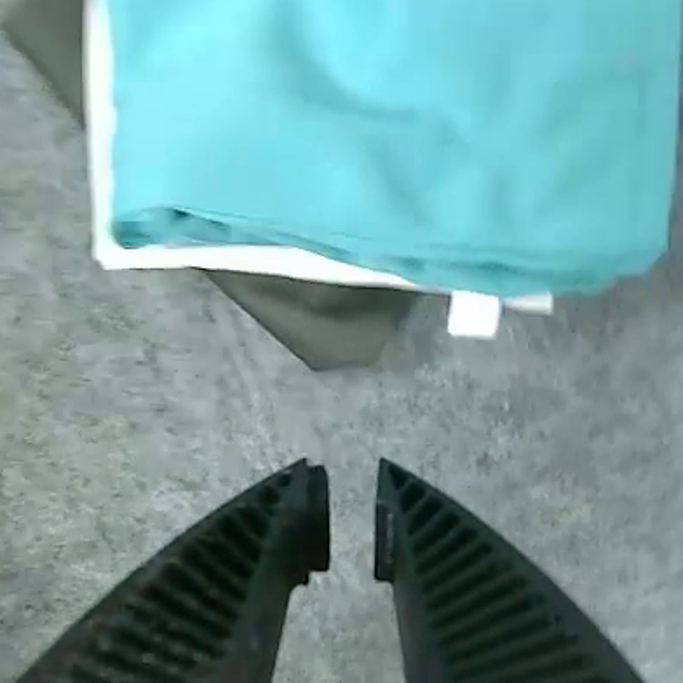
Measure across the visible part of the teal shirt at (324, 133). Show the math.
True size ~ 15.2 cm
Opposite edges: (117, 133), (676, 133)
Apparent size = 676 - 117 = 559 px
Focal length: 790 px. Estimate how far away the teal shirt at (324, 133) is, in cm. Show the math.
Depth = focal length * true size / apparent size = 790 * 15.2 / 559 = 21.5 cm
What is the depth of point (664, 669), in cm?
29.6
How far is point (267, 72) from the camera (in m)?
0.213
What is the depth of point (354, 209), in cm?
20.6
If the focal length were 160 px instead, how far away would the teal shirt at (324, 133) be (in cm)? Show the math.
Depth = focal length * true size / apparent size = 160 * 15.2 / 559 = 4.4 cm
